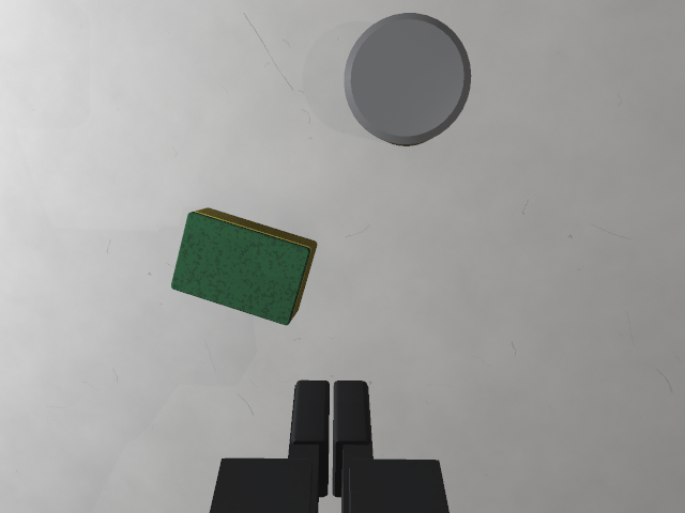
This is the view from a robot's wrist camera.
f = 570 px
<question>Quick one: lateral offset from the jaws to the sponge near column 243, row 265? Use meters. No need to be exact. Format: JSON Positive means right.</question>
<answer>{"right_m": -0.07}</answer>
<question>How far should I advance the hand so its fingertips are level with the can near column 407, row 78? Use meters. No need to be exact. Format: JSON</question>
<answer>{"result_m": 0.21}</answer>
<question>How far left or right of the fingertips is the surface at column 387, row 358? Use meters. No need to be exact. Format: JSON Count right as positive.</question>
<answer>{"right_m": 0.04}</answer>
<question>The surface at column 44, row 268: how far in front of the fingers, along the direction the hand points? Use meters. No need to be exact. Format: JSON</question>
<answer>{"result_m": 0.31}</answer>
